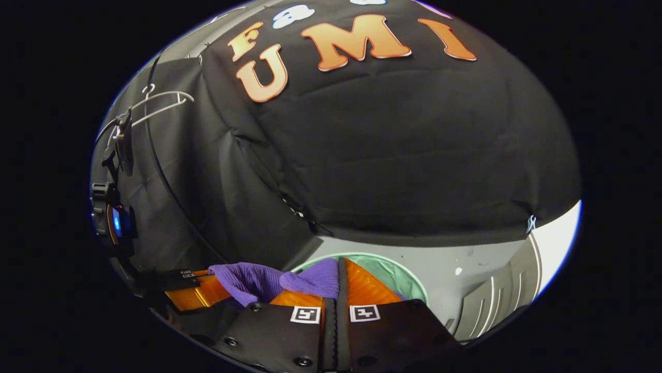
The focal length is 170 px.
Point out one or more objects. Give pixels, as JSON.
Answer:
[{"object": "purple garment", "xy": [310, 278]}, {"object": "grey floor", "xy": [465, 264]}, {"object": "bare white hanger", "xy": [160, 103]}]

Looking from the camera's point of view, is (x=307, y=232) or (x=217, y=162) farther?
(x=307, y=232)

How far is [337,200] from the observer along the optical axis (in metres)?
0.905

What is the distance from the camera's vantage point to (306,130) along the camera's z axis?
0.682 metres

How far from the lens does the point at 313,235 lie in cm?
105.7

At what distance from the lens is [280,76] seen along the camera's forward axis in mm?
518

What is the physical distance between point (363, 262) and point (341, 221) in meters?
0.572

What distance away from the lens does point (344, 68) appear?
456 millimetres

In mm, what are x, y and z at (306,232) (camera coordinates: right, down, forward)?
(-170, 305, 1016)

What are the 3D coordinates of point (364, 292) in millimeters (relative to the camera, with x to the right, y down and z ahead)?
(20, 74, 86)

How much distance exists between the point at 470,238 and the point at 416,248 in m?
0.416

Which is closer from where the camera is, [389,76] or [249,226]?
[389,76]

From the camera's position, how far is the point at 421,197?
29.16 inches

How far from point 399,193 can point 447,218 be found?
14.21 inches

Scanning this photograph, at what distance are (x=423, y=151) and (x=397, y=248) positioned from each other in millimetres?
854

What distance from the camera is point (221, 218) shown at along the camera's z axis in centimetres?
66.9

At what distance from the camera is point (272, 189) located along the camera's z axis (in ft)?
2.940

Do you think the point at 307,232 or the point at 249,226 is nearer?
the point at 249,226
